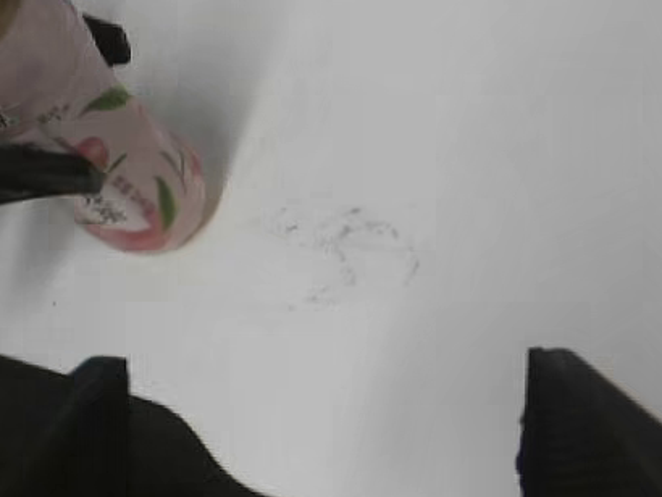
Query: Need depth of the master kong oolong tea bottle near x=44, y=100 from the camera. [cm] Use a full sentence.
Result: From the viewpoint of this photo, the master kong oolong tea bottle near x=44, y=100 is 27.0 centimeters away.
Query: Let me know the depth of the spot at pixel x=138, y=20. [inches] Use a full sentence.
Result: From the lens, the spot at pixel x=138, y=20 is about 18.3 inches away.
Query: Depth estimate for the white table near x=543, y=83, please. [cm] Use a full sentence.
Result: From the lens, the white table near x=543, y=83 is about 41.8 centimeters away.
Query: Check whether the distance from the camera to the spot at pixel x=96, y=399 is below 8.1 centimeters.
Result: no
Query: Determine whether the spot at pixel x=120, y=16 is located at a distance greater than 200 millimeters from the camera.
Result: yes
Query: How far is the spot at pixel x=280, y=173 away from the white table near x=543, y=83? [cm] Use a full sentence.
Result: The straight-line distance between the spot at pixel x=280, y=173 and the white table near x=543, y=83 is 14.7 centimeters.
